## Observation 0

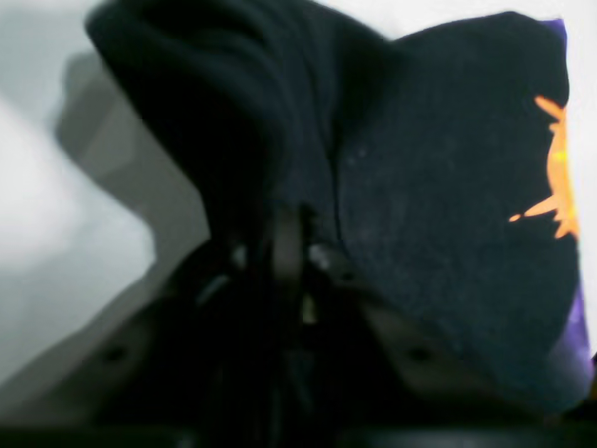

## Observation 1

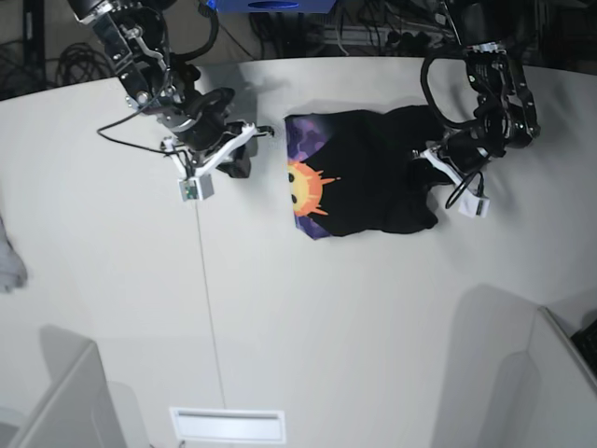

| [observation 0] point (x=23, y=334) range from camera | 0.095 meters. |
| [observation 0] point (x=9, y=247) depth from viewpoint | 0.095 meters. |
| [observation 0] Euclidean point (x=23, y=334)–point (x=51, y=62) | 0.086 meters. |
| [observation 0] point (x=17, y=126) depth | 0.098 meters. |
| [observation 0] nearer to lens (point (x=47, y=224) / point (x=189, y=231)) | Point (x=47, y=224). |
